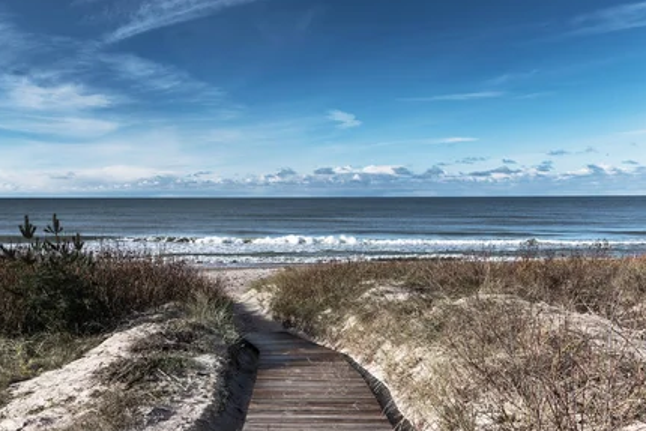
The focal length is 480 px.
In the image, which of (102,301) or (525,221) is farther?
(525,221)

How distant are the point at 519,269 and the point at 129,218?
191 feet

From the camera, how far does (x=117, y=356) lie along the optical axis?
5941mm

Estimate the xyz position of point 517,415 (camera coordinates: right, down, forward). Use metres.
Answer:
(1.71, 1.78, 4.44)

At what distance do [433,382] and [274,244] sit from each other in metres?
30.6

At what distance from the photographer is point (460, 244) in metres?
35.7

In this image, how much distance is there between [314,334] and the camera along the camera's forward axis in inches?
374

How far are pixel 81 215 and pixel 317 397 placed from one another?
69.9m

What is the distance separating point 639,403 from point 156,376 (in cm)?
469

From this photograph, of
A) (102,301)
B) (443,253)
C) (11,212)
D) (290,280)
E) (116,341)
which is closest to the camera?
(116,341)

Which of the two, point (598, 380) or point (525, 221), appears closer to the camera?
point (598, 380)

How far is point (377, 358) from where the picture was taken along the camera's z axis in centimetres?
726

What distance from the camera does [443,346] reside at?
20.3ft

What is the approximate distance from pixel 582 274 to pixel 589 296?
1568 mm

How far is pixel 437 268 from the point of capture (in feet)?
39.2

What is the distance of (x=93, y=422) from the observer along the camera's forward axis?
4179 mm

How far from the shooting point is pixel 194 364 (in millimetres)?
6094

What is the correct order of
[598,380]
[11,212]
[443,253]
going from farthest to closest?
[11,212] → [443,253] → [598,380]

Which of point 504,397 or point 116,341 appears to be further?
point 116,341

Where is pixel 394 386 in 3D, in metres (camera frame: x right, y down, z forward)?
(0.90, 2.22, 6.30)

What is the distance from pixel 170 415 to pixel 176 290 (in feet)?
18.6

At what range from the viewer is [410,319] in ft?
25.0

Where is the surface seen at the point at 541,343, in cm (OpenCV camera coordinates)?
(201, 119, 468)
